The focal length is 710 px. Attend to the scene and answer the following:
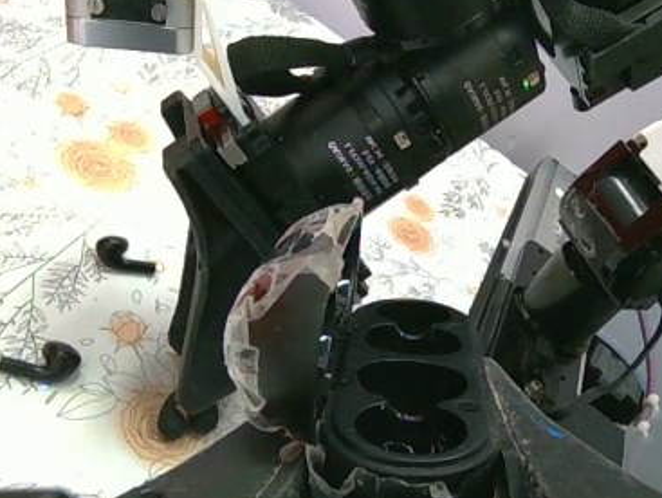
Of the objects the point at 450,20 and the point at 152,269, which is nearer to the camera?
the point at 450,20

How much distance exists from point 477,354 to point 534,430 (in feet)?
0.075

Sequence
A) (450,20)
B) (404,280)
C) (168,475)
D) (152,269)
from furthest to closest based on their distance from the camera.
(404,280), (152,269), (450,20), (168,475)

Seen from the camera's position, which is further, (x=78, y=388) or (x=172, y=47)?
(x=78, y=388)

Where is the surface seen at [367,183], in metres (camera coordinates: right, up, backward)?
(0.014, 0.025, -0.274)

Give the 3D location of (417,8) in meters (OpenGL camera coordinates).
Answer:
(0.029, 0.079, -0.235)

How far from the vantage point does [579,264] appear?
0.467 meters

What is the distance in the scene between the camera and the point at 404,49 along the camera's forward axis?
0.842 ft

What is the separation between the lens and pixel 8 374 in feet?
1.009

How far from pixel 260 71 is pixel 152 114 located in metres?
0.238

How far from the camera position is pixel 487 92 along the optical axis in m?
0.268

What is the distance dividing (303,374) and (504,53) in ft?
0.666

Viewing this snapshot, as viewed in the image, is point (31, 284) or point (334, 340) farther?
point (31, 284)

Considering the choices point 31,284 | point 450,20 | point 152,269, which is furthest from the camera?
point 152,269

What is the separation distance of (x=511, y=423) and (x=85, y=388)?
10.12 inches

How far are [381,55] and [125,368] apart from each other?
0.183 metres

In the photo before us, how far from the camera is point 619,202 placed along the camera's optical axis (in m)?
0.421

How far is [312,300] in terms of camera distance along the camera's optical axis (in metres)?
0.095

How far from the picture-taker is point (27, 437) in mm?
292

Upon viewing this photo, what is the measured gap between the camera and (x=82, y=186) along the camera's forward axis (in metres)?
0.408

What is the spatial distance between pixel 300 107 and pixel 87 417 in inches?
6.26

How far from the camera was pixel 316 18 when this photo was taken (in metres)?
0.764

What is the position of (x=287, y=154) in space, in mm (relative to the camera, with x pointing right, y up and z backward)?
(-15, 34, -264)
